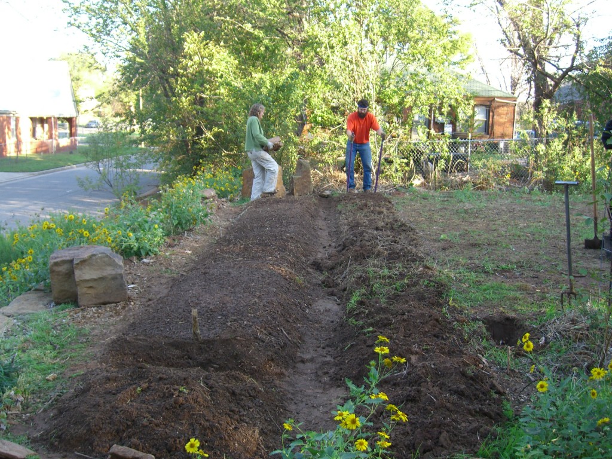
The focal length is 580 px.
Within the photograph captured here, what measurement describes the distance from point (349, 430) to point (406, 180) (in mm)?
11864

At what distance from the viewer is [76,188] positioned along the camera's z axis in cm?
2392

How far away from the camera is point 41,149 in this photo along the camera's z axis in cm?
4216

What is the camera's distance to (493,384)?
345 cm

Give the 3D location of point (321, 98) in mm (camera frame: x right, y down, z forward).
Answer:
(387, -3203, 14125)

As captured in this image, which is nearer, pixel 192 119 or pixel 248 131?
pixel 248 131

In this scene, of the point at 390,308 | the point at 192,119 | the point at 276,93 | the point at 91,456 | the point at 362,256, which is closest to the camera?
the point at 91,456

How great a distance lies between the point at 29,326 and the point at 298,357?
225 centimetres

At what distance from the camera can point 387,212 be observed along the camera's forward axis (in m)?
9.96

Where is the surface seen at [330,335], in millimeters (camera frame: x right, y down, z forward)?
(203, 890, 4852)

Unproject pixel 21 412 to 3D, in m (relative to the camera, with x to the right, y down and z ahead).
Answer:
(-1.66, 1.07, 3.38)

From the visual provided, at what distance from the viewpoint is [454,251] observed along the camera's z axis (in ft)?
23.9

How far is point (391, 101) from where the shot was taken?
1398 centimetres

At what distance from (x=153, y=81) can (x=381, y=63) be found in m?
8.53

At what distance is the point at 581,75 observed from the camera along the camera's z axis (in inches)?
586

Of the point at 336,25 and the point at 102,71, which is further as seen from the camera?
the point at 102,71

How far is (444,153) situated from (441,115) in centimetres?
257

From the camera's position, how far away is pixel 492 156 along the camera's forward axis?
1407 centimetres

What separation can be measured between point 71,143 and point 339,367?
47.3m

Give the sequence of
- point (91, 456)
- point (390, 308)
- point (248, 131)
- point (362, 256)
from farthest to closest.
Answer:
point (248, 131), point (362, 256), point (390, 308), point (91, 456)

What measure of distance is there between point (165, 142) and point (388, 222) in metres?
11.5

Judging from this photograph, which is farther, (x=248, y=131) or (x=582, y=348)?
(x=248, y=131)

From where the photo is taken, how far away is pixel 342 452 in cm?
235
